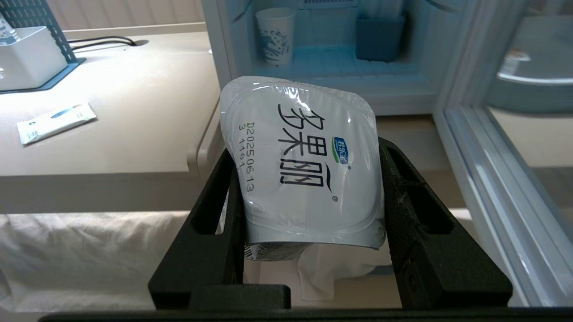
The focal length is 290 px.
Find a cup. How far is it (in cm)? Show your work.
Pixel: (275, 18)
Endpoints: (260, 36), (293, 36)
Size in pixels = 293 - 260 = 33 px
Actual size ≈ 6.1 cm
Depth = focal length × actual size / size in pixels = 290 × 6.1 / 33 = 53.6 cm
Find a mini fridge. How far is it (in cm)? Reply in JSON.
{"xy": [474, 61], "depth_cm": 37.5}
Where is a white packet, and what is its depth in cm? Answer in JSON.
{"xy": [36, 129], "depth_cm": 53.7}
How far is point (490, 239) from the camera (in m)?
0.27
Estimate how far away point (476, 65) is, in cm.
37.3
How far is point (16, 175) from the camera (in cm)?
44.7
